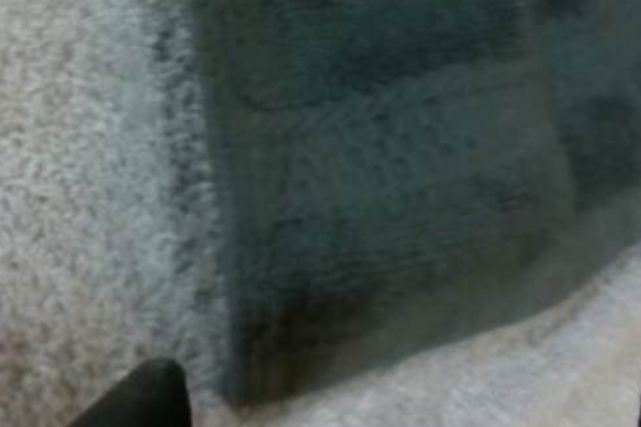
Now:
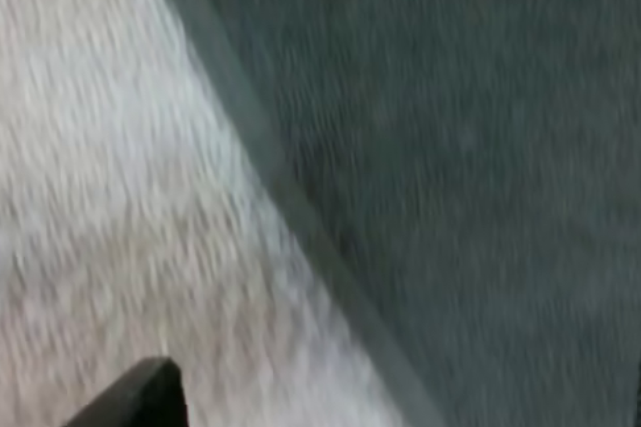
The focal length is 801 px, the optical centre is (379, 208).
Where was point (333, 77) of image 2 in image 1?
out of view
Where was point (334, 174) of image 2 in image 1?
out of view
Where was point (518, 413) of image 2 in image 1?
out of view
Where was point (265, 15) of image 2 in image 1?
out of view
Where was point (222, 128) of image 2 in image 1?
out of view
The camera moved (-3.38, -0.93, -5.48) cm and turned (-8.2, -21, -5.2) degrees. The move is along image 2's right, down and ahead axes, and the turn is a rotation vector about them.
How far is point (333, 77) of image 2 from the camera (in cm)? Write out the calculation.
In image 1: out of view, so can't triangulate
Depth by eye ≈ 20.0 cm
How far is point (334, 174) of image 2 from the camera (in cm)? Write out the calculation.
In image 1: out of view, so can't triangulate
Depth by eye ≈ 20.1 cm
